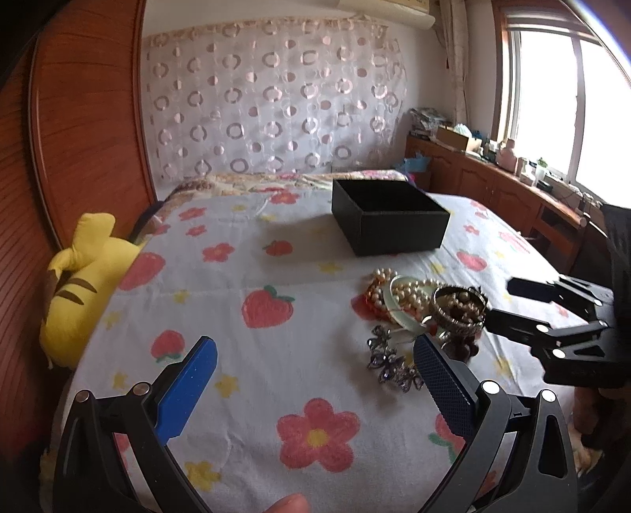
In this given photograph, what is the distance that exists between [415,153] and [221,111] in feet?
5.722

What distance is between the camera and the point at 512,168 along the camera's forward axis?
116.9 centimetres

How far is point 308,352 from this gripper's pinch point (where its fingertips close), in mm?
62

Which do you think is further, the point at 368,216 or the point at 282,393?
the point at 368,216

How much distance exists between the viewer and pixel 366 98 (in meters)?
1.708

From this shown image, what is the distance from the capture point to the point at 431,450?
0.115m

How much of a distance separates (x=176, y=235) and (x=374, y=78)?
2.172m

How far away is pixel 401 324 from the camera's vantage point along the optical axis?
0.189m

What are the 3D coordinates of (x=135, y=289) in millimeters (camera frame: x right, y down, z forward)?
(-213, 25, 230)

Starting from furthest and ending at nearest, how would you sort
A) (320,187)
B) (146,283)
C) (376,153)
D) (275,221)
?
(376,153) > (320,187) > (275,221) > (146,283)

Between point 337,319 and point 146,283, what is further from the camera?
point 146,283

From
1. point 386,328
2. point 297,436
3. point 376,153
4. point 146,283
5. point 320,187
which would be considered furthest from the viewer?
point 376,153

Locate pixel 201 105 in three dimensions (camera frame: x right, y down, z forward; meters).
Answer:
(-0.935, -1.342, 1.509)

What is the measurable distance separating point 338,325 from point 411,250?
0.151m

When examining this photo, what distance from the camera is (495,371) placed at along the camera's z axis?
0.157m

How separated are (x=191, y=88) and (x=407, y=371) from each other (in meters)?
2.255

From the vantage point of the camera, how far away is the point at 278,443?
0.125m

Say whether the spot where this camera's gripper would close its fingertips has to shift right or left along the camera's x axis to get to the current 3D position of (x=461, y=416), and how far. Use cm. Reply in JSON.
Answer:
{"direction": "right", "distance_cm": 4.9}

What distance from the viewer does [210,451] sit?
4.50 inches

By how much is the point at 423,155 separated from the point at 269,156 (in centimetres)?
136.5

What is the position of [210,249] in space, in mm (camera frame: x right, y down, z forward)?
(-136, -25, 297)

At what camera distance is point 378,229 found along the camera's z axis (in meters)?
0.262

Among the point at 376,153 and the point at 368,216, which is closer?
the point at 368,216

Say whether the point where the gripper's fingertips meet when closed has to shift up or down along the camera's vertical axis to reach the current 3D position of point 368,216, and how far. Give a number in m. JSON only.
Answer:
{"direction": "up", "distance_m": 0.090}

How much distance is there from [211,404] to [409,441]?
140 mm

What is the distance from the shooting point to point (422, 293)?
0.219 meters

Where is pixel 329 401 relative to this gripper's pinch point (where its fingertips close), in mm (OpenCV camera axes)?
(10, 58, 21)
